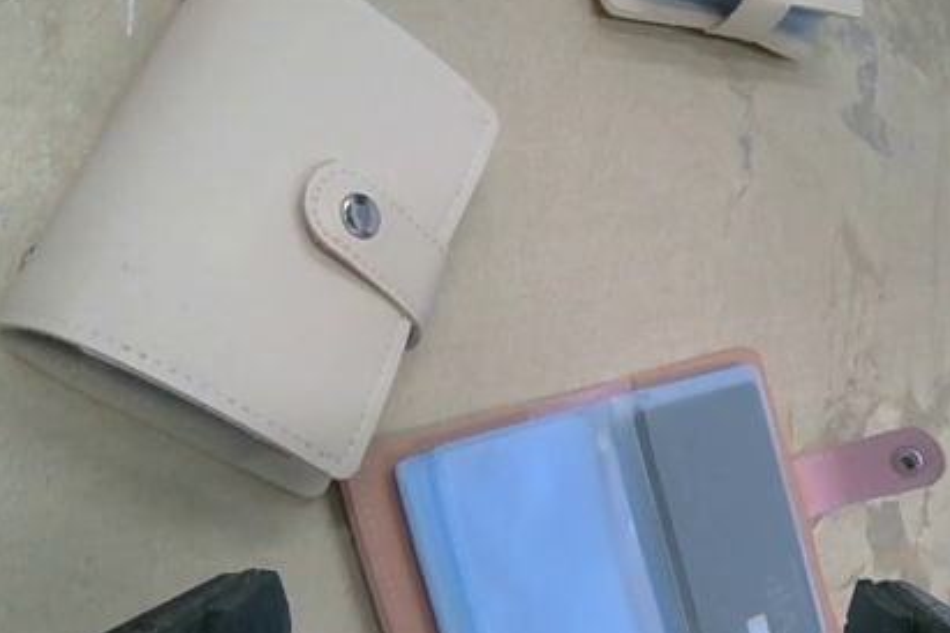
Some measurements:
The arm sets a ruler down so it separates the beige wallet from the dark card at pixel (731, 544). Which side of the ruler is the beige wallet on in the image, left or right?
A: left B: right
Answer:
A
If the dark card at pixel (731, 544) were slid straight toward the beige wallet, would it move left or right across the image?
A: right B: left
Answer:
B
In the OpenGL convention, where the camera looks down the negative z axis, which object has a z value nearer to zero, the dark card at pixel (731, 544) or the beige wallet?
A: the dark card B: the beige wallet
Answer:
B
